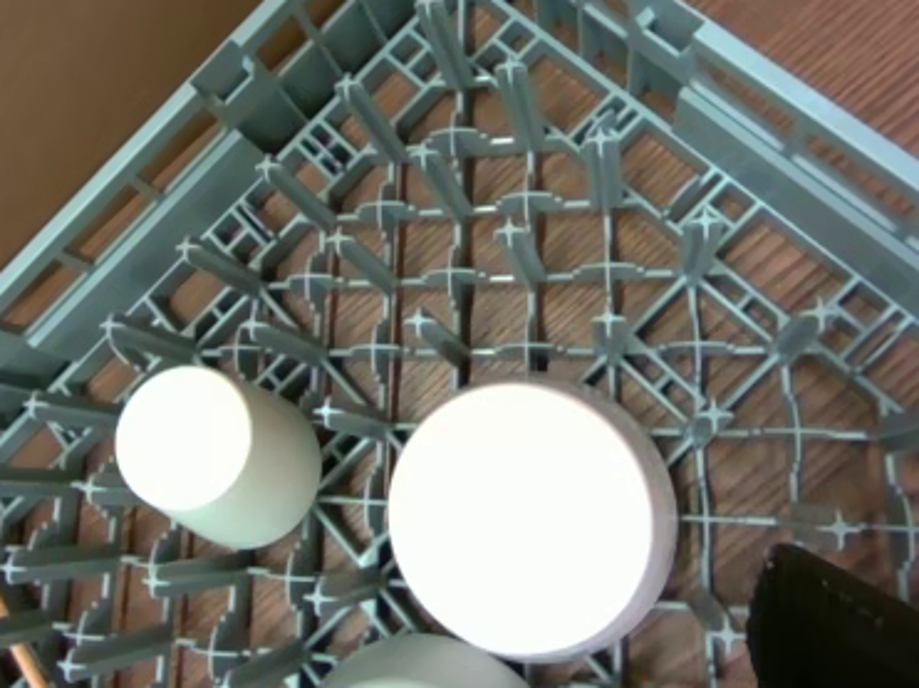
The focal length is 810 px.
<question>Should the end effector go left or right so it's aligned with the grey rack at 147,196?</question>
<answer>Left.</answer>
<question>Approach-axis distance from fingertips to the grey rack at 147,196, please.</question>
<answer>32.2 centimeters.</answer>
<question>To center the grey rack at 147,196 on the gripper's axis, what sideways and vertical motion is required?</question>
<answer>11.2 centimeters left; 5.5 centimeters down.</answer>
